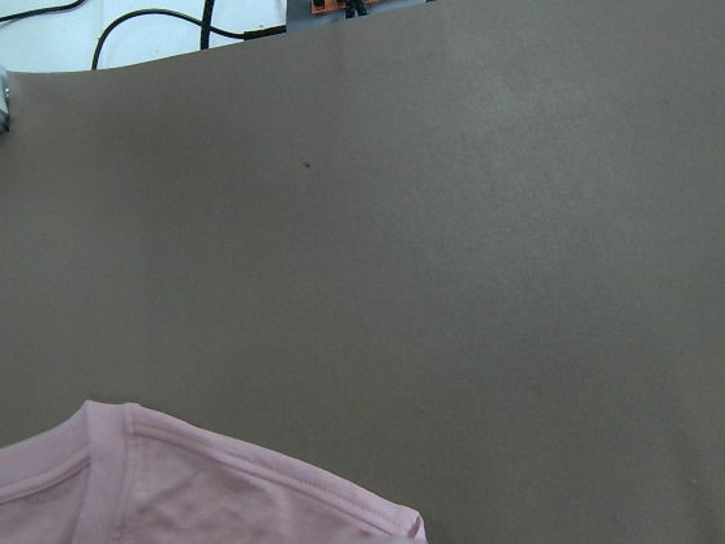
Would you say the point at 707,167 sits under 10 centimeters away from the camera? no
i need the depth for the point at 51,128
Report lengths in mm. I'd say 322 millimeters.
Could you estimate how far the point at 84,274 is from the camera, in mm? Its depth is about 297 millimeters.
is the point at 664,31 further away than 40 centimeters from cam no
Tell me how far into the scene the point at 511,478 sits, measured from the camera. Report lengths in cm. The point at 511,478 sits about 24.6 centimeters away.
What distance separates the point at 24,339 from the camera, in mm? Approximately 292 millimeters.
